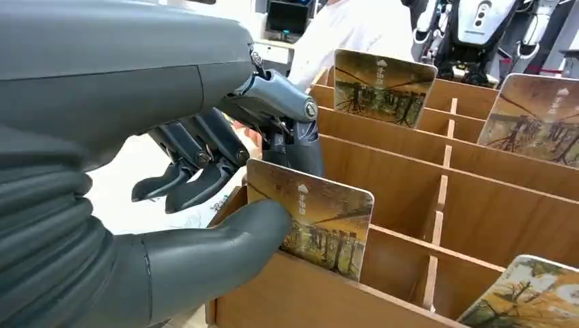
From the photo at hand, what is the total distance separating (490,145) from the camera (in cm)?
18.0

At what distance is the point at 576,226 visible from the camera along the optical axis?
143mm

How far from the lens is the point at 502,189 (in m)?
0.150

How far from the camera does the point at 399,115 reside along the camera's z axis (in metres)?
0.184

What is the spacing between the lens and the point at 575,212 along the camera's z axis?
5.55 inches

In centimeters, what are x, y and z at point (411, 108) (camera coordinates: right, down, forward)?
(7.3, -3.4, 17.5)

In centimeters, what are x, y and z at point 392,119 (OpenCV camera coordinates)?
(6.6, -2.9, 18.8)

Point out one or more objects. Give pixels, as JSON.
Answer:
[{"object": "card", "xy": [311, 222]}]

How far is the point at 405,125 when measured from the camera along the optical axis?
0.186 m

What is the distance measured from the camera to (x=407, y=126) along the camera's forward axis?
185 mm

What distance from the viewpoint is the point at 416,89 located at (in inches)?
6.45
